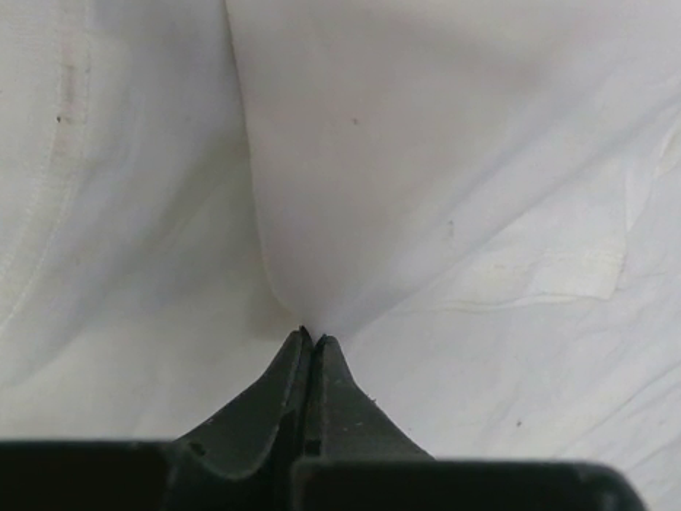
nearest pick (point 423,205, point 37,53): point 37,53
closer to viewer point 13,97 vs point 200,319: point 13,97
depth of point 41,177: 5.9 inches
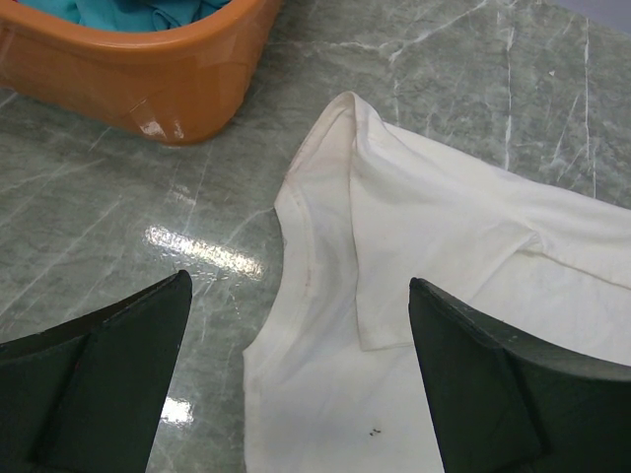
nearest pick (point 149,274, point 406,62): point 149,274
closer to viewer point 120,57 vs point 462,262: point 120,57
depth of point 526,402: 2.6 inches
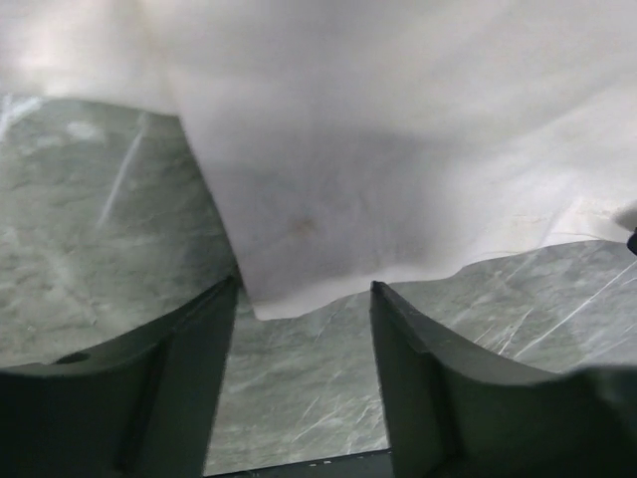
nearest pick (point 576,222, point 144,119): point 144,119
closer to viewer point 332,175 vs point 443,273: point 332,175
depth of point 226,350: 5.4 inches
